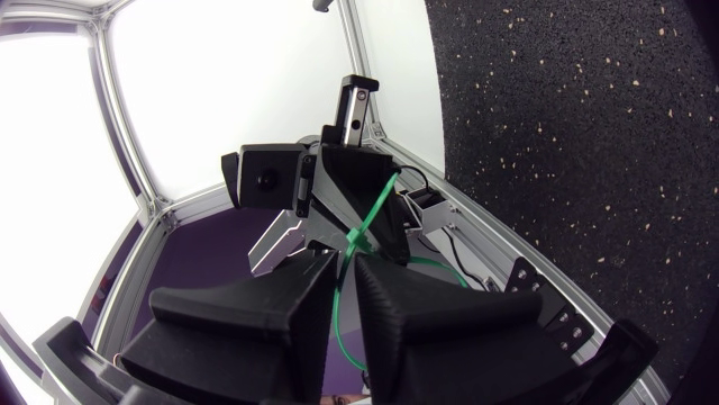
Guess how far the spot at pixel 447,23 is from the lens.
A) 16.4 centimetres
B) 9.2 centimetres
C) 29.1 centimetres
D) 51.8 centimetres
C) 29.1 centimetres
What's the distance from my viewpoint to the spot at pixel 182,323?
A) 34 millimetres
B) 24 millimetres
A) 34 millimetres
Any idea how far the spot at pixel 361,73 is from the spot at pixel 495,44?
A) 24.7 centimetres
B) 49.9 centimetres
B) 49.9 centimetres
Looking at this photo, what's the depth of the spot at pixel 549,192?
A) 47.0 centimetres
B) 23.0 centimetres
B) 23.0 centimetres
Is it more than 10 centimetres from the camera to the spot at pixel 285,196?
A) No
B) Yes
B) Yes
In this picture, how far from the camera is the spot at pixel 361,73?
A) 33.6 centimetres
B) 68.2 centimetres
B) 68.2 centimetres
